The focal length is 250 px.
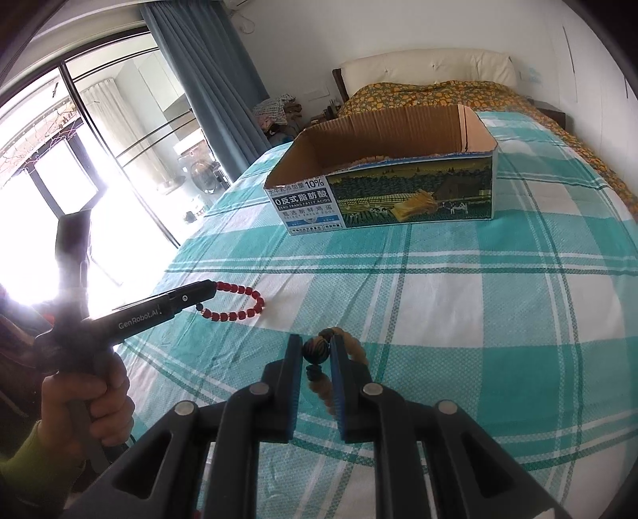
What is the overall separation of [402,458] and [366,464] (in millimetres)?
120

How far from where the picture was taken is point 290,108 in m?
2.03

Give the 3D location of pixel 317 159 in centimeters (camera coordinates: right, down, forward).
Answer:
(0.6, -22.4, 43.4)

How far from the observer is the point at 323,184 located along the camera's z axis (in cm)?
26.1

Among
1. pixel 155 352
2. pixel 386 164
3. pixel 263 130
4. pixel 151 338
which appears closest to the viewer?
pixel 386 164

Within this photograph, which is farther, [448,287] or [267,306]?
[267,306]

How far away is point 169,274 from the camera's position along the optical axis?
42.8cm

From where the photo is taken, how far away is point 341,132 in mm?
379

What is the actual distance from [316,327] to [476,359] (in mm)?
144

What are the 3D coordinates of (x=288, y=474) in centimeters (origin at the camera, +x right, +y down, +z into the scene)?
(-2.0, 15.0, 14.0)

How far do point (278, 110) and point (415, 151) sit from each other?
2147mm

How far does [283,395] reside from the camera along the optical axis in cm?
7.5

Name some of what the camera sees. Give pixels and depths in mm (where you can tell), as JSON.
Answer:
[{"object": "tan wooden bead bracelet", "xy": [316, 349]}, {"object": "blue curtain", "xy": [211, 80], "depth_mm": 1279}, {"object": "orange patterned quilt", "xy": [438, 93], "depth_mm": 1353}, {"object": "cream headboard", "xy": [426, 68]}]

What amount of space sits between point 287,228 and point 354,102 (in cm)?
199.6

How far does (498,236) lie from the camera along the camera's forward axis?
0.21 metres

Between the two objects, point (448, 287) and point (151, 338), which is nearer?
point (448, 287)

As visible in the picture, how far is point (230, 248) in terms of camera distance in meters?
0.39

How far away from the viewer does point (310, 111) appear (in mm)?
2189
